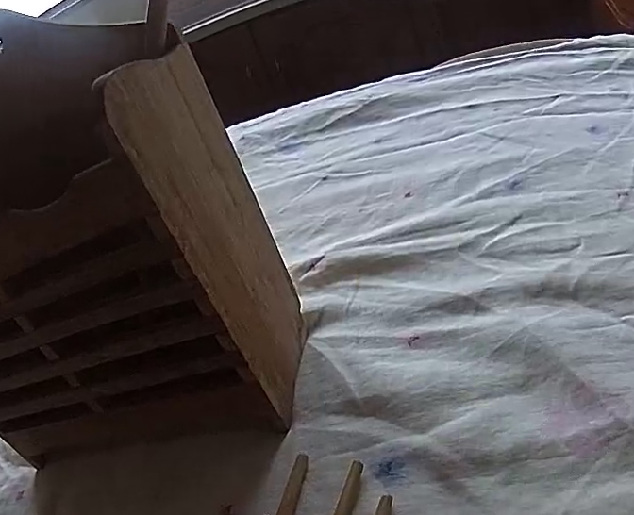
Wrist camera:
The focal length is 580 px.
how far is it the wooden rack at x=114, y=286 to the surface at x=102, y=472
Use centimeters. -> 10 cm
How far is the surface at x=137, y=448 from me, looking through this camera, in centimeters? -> 23 cm
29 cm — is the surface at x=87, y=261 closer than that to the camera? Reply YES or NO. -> YES
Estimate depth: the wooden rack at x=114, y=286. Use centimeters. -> 18 cm
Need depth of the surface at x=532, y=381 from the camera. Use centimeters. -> 18 cm
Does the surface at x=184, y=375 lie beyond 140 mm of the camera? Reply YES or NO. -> YES
